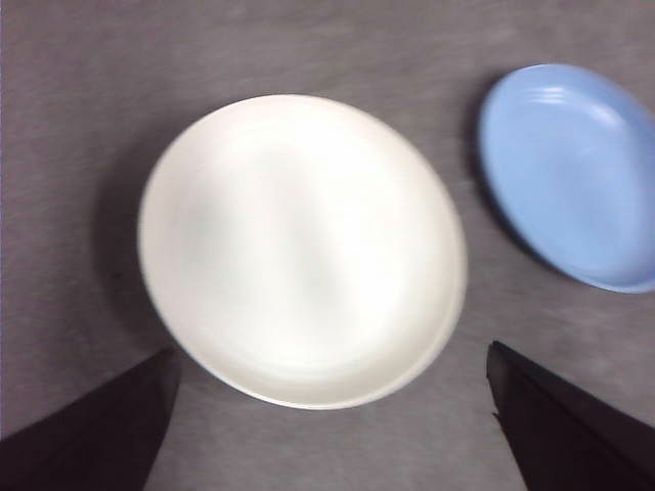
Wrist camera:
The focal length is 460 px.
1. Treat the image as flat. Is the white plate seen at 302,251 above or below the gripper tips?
Above.
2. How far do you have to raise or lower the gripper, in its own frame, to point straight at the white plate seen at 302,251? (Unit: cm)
Down 4.0cm.
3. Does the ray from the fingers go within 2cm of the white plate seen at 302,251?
No.
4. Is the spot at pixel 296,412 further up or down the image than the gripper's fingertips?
Down.
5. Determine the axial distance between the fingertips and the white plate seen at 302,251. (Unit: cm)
18.3cm.
